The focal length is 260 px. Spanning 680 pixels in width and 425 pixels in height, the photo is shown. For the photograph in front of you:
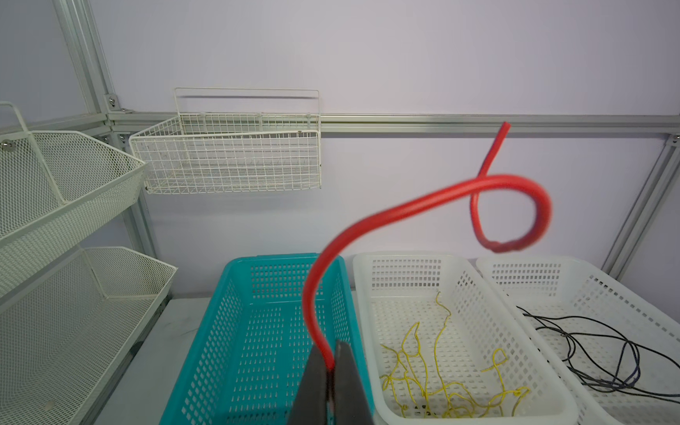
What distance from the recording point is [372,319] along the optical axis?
0.580 metres

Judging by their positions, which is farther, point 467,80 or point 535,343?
point 467,80

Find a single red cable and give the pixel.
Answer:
(372,218)

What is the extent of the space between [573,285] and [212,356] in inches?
30.58

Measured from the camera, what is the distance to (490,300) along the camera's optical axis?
0.510 meters

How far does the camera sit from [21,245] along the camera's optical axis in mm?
209

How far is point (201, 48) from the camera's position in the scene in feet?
1.497

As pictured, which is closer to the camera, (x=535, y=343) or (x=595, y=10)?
(x=535, y=343)

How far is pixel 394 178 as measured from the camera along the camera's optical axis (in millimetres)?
586

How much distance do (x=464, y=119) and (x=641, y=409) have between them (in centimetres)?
53.3

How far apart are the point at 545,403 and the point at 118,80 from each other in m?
0.837

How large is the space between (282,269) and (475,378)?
42.2 cm

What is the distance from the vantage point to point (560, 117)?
21.74 inches

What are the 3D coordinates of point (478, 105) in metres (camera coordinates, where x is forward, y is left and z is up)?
(0.539, -0.278, 0.202)

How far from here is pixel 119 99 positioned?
47.7 centimetres

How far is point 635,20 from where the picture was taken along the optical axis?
502mm

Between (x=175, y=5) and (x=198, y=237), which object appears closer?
(x=175, y=5)

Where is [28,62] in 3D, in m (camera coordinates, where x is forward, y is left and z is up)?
(0.353, 0.439, 0.198)
